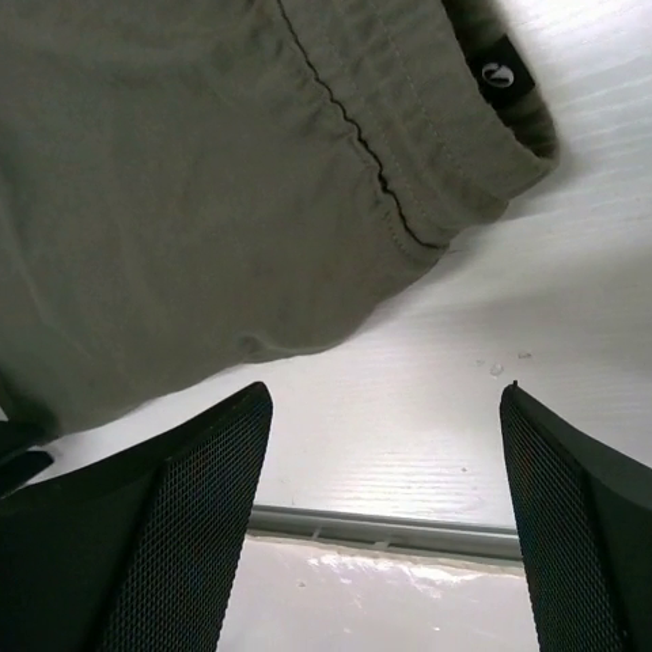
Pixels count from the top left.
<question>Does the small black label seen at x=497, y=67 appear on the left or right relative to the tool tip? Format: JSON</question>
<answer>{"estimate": "right"}</answer>
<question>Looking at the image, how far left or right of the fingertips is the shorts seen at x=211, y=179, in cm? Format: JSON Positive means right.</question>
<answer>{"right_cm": -7.5}</answer>
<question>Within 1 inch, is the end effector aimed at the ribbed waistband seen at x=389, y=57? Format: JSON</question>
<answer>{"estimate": false}</answer>
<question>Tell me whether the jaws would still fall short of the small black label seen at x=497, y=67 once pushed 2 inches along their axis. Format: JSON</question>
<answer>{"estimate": true}</answer>
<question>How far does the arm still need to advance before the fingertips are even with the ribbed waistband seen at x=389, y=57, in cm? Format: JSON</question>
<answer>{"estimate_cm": 8.0}</answer>
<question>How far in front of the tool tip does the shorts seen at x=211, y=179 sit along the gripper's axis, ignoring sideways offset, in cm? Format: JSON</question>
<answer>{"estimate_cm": 10.5}</answer>
